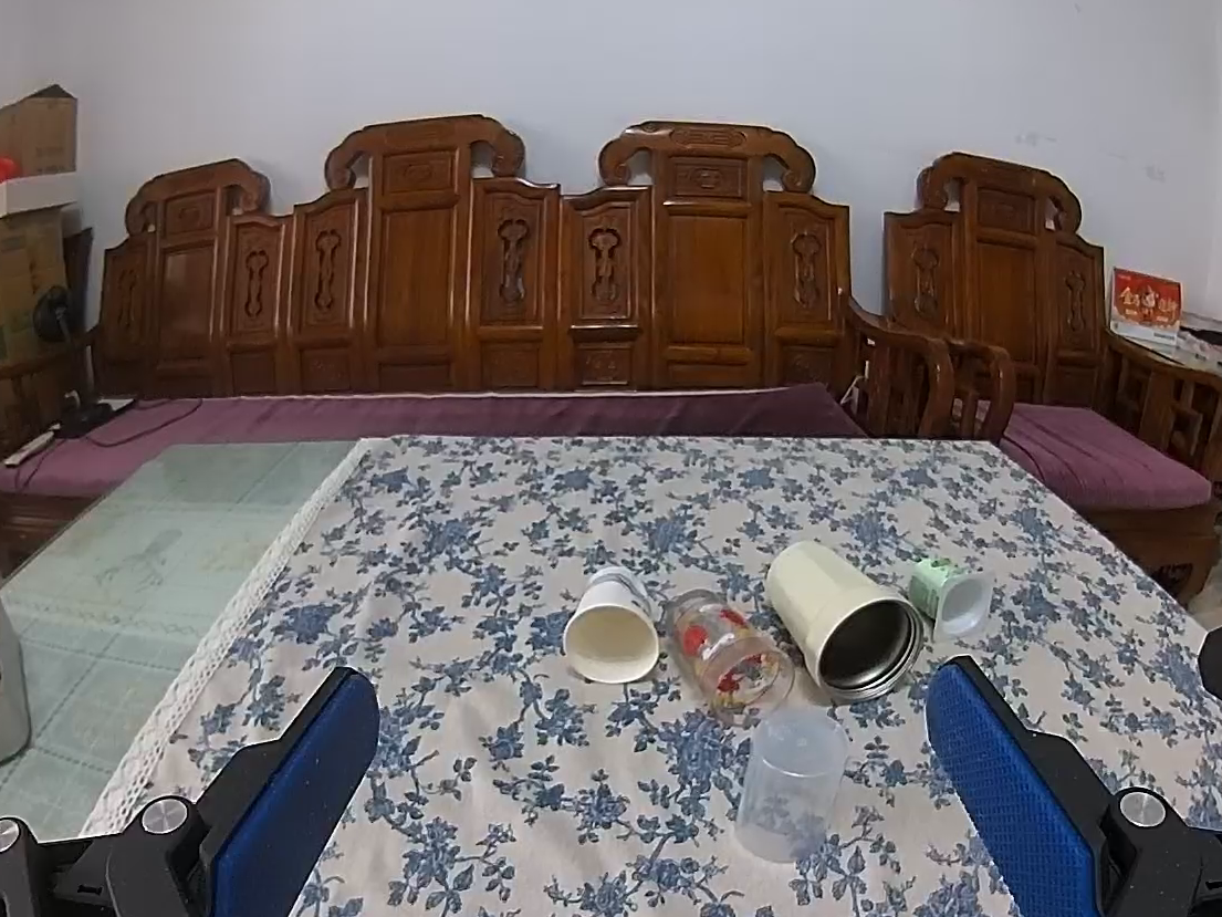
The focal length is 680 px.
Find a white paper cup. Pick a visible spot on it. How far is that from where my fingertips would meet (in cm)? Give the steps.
Where the fingertips would meet: pixel (653, 653), depth ≈ 13.1 cm
White paper cup: pixel (611, 635), depth ≈ 49.7 cm
Ahead = object depth − fingertip depth = 49.7 − 13.1 = 36.6 cm
Right of the fingertips ≈ -3.3 cm
Down from the fingertips ≈ 8.3 cm
Total distance = √(ahead² + right² + down²) = √(36.6² + (-3.3)² + 8.3²) = 37.7 cm
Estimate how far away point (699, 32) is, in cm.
140.9
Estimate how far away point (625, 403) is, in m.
1.485
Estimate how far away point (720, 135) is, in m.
1.486
